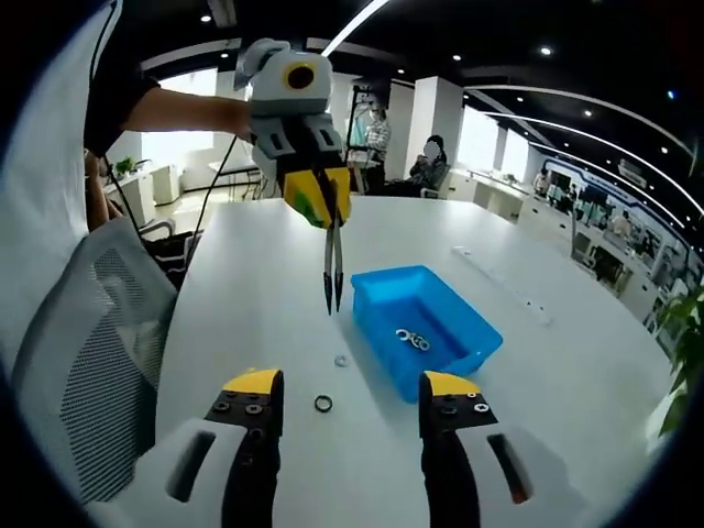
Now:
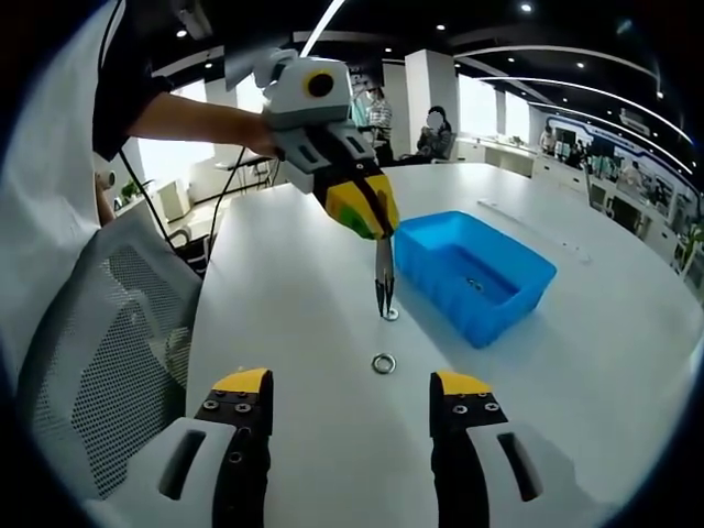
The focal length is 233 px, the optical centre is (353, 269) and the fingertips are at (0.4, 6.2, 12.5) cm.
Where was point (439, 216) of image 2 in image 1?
[403, 270]
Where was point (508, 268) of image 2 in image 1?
[459, 330]
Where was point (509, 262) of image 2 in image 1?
[461, 325]
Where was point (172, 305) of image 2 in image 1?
[148, 313]
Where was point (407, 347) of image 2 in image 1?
[346, 391]
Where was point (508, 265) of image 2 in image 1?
[459, 327]
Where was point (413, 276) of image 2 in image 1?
[364, 325]
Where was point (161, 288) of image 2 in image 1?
[140, 295]
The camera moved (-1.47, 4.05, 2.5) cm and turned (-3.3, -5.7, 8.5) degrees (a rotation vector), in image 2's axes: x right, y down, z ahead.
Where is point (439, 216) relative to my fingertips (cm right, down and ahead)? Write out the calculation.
Match in image 1: (403, 270)
Lens distortion: too large to triangulate
Depth by eye ≈ 28.6 cm
Right of the camera ≈ 11.4 cm
Down from the camera ≈ -7.0 cm
From the fingertips = (right, down, depth) - fingertips = (11.4, -7.0, 28.6) - (0.4, 6.2, 12.5) = (11.0, -13.2, 16.1) cm
Between the fingers? no
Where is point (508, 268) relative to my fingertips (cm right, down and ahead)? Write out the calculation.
Match in image 1: (459, 330)
Lens distortion: too large to triangulate
Depth by eye ≈ 23.2 cm
Right of the camera ≈ 18.5 cm
Down from the camera ≈ 0.0 cm
From the fingertips = (right, down, depth) - fingertips = (18.5, 0.0, 23.2) - (0.4, 6.2, 12.5) = (18.1, -6.2, 10.7) cm
Between the fingers? no
